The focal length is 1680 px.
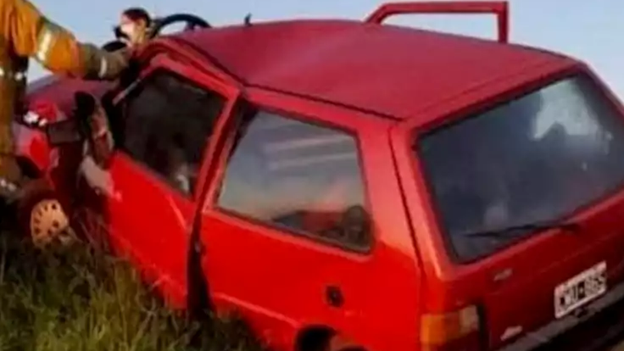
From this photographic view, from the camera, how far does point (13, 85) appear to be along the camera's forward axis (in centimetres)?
739

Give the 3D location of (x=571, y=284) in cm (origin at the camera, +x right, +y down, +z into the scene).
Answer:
(100, 42, 642)

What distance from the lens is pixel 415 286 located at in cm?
602

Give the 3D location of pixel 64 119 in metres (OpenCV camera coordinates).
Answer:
(-1.15, -0.26, 7.81)

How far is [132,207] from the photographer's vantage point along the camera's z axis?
7.30m

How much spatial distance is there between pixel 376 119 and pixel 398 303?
0.75 meters

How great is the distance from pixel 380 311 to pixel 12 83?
2.20 metres

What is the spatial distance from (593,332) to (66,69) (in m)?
2.54

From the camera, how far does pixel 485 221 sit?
6.31 metres

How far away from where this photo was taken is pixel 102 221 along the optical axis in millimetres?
7544

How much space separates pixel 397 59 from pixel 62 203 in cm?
183

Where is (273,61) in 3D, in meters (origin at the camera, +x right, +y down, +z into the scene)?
(-0.16, -0.48, 7.12)

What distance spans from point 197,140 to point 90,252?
0.79 m

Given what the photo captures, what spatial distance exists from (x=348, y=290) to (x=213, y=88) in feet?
4.19

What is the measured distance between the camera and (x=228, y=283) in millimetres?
6773

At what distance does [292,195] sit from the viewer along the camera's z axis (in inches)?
259

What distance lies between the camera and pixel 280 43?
7.34m

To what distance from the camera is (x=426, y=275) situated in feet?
19.7
